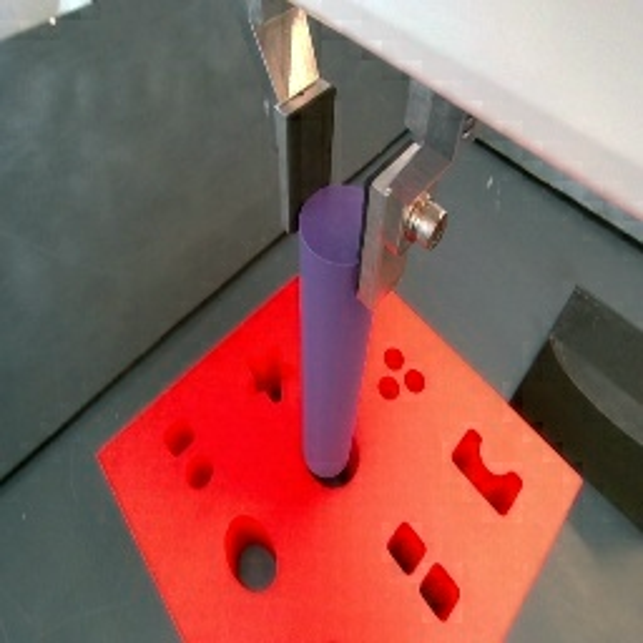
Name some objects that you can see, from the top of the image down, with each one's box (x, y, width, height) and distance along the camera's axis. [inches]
1. red board with holes: [100, 281, 480, 362]; 9.6 in
2. black plastic block: [512, 289, 131, 241]; 10.7 in

